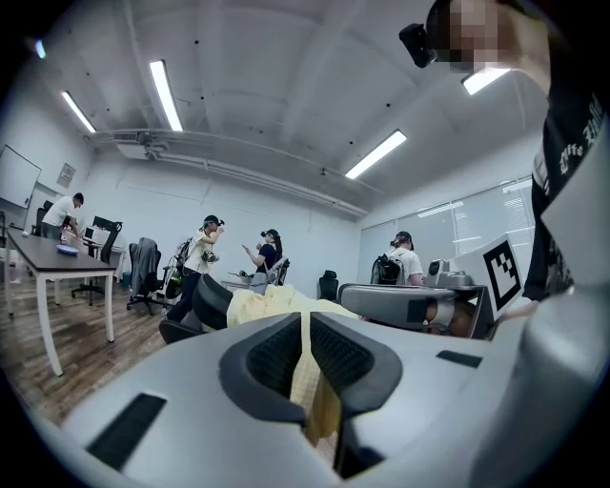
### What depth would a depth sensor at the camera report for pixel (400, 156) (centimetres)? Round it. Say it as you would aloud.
Two hundred forty-two centimetres

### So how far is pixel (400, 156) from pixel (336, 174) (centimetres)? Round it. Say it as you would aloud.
One hundred forty-eight centimetres

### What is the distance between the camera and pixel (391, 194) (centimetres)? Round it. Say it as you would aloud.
Two hundred eighty-one centimetres

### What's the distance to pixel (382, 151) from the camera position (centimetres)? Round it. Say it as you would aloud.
One hundred sixty-six centimetres

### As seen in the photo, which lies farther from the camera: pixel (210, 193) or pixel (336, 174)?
Pixel (336, 174)

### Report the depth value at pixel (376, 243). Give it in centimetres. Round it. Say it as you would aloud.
Three hundred one centimetres

